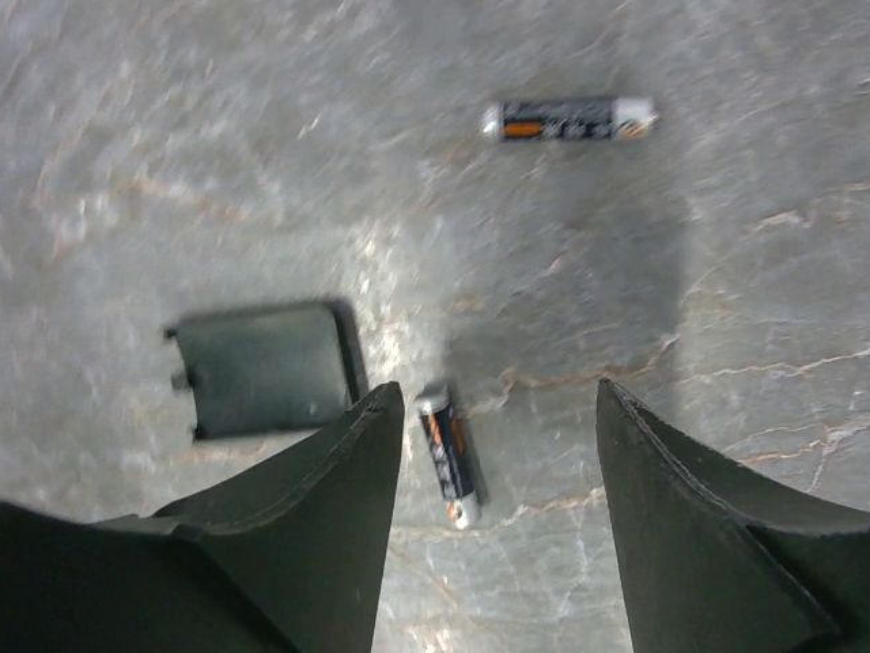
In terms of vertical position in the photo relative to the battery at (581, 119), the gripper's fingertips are further down.
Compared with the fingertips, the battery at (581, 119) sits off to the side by 2cm to the right.
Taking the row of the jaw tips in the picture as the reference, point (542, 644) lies below it.
